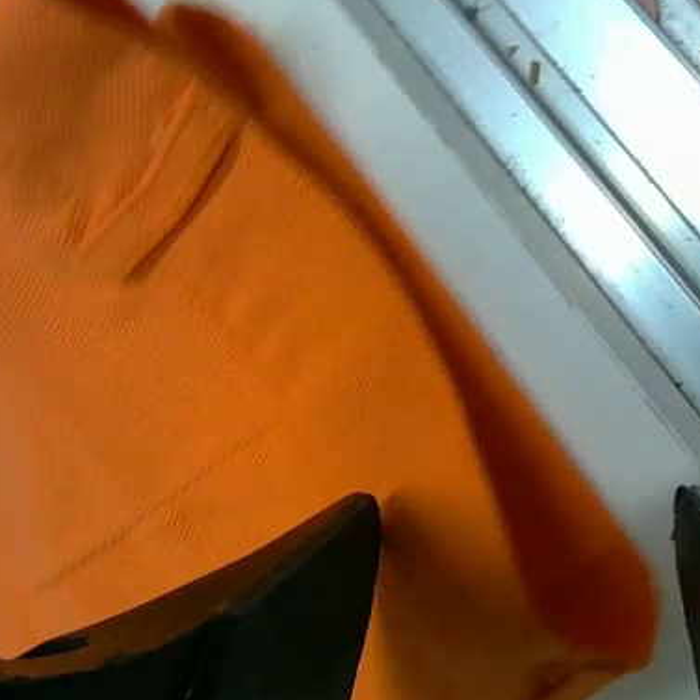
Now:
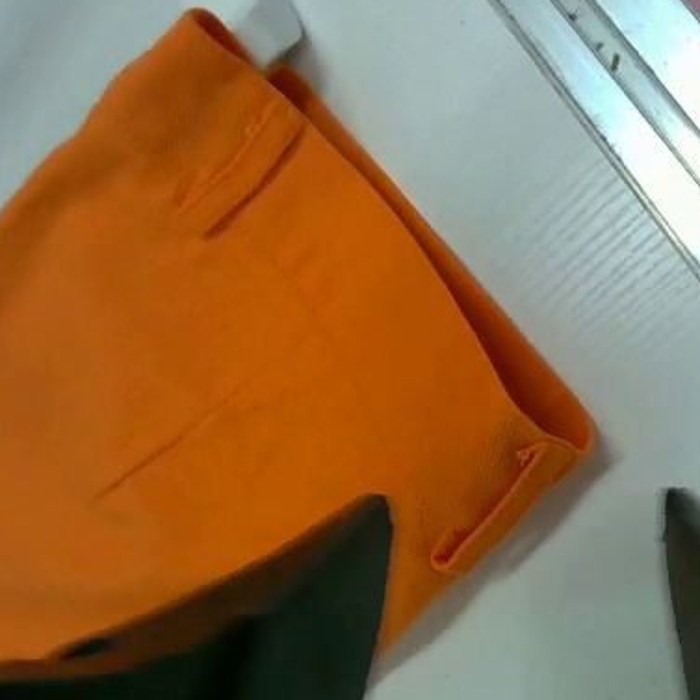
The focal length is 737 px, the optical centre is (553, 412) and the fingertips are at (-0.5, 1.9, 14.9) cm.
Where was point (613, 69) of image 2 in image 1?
[533, 82]
